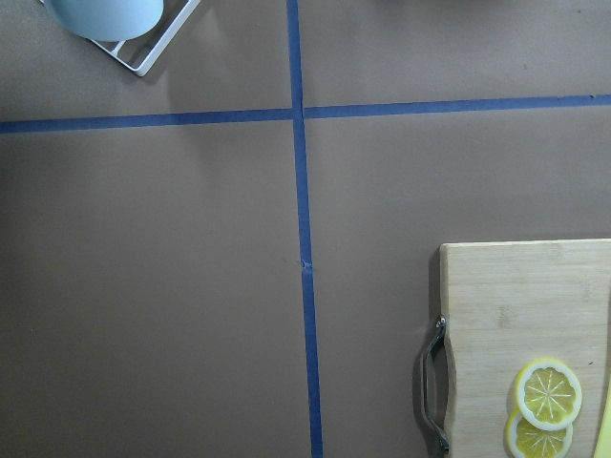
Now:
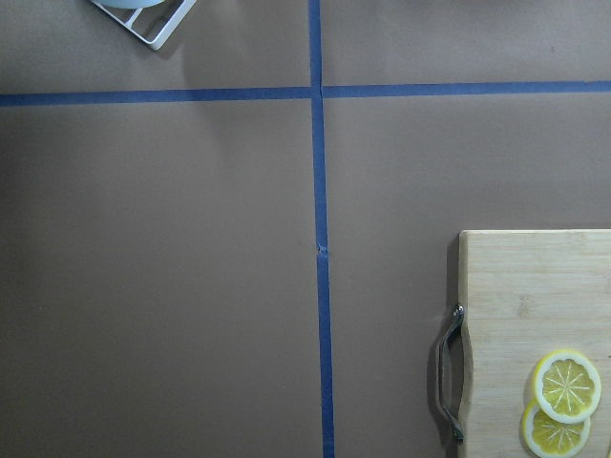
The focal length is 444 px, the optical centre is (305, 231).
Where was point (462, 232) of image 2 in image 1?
[442, 245]
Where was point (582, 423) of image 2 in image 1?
[565, 430]
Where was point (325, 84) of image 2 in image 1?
[305, 105]
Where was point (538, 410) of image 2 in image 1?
[521, 419]
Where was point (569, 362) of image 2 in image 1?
[550, 370]
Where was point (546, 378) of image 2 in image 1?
[528, 386]
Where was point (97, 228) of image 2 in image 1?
[87, 250]
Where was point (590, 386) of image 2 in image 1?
[571, 394]
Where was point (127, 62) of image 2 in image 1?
[114, 88]
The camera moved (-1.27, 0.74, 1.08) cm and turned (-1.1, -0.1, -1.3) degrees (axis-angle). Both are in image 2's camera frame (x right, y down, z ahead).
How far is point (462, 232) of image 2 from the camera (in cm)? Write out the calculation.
Match in image 1: (442, 245)
Lens distortion: small
Corrected for the turn = (442, 245) rotated by (1.1, 0.1, 1.3) degrees = (443, 240)
Shift in x = 443 - 462 = -19 px
Pixels from centre = 443 - 305 = 138 px
Depth = (focal length · move right - pixels from centre · move ahead) / shift = (444 · (-1.27) - 138 · 1.08) / (-19) = (-563.88 - 149.04) / (-19) = -712.92 / (-19) = 37.5 cm
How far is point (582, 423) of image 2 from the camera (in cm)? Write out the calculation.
Match in image 1: (565, 430)
Lens distortion: small
Corrected for the turn = (565, 430) rotated by (1.1, 0.1, 1.3) degrees = (559, 426)
Shift in x = 559 - 582 = -23 px
Pixels from centre = 559 - 305 = 254 px
Depth = (focal length · move right - pixels from centre · move ahead) / shift = (444 · (-1.27) - 254 · 1.08) / (-23) = (-563.88 - 274.32) / (-23) = -838.2 / (-23) = 36.4 cm
